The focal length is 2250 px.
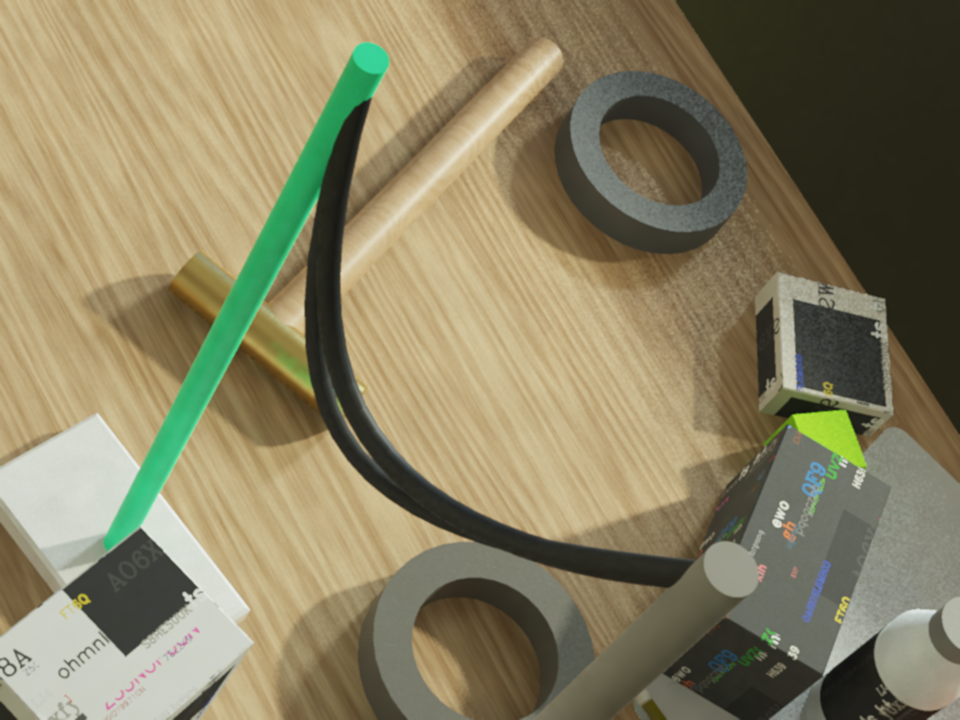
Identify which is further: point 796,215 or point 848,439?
point 796,215

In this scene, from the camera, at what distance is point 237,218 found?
46.86 inches

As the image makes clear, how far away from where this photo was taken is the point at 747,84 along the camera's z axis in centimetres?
190.7

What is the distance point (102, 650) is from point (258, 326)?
294 millimetres

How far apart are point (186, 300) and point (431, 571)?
187 millimetres

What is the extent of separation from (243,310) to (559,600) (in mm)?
311

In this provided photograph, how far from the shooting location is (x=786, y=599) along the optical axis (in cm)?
110.3

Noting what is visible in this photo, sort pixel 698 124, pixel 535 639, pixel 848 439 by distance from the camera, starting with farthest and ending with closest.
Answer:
1. pixel 698 124
2. pixel 848 439
3. pixel 535 639

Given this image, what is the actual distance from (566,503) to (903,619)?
0.609 ft

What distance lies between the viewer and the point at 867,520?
114.6cm

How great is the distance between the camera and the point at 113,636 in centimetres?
87.4

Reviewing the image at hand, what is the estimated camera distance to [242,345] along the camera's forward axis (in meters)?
1.135

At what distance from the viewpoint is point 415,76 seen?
128.4cm

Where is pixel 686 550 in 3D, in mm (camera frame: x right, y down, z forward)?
(109, 101, 1187)

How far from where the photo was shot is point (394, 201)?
120.1 centimetres

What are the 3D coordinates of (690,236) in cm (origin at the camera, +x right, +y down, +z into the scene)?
(11.9, -7.0, 127.3)

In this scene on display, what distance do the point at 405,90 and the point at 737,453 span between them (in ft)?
0.913

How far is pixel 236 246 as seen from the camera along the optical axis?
1.181 meters

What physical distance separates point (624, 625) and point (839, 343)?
0.222m

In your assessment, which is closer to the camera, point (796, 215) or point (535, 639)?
point (535, 639)

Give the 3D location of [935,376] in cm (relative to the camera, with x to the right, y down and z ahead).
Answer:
(37.0, 1.3, 182.4)

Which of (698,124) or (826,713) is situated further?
(698,124)

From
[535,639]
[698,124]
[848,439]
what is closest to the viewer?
[535,639]
